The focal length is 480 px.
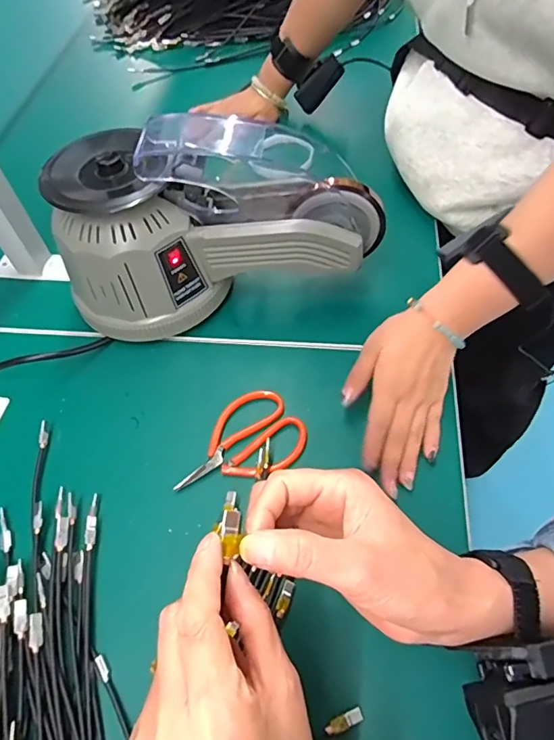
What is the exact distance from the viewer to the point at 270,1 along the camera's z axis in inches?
32.10

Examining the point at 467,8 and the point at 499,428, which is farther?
the point at 499,428

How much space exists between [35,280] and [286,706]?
1.657 ft

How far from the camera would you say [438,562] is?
23.3cm

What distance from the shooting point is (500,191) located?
1.531 feet

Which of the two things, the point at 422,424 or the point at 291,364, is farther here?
the point at 291,364

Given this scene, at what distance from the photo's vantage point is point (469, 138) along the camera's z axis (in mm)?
472

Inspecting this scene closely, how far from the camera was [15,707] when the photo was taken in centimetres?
31.1

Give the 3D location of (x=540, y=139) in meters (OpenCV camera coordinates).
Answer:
(0.243, -0.212, 0.446)

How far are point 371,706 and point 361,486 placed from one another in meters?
0.17

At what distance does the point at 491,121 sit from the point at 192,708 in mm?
513

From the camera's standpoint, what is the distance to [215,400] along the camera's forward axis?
0.44 meters

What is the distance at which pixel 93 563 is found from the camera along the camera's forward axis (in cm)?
36.8

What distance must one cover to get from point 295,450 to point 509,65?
1.203ft

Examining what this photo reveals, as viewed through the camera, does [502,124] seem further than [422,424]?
Yes

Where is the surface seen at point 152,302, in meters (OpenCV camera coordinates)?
(-0.115, -0.062, 0.446)

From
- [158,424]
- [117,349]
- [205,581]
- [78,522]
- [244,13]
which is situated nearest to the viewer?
[205,581]

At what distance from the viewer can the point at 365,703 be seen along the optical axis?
0.31 metres

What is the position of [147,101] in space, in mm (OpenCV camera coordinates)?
(-213, -442, 796)

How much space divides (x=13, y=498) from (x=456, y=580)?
1.137ft

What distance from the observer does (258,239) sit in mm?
424

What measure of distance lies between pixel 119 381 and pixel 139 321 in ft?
0.20

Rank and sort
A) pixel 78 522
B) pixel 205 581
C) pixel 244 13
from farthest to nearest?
pixel 244 13 → pixel 78 522 → pixel 205 581
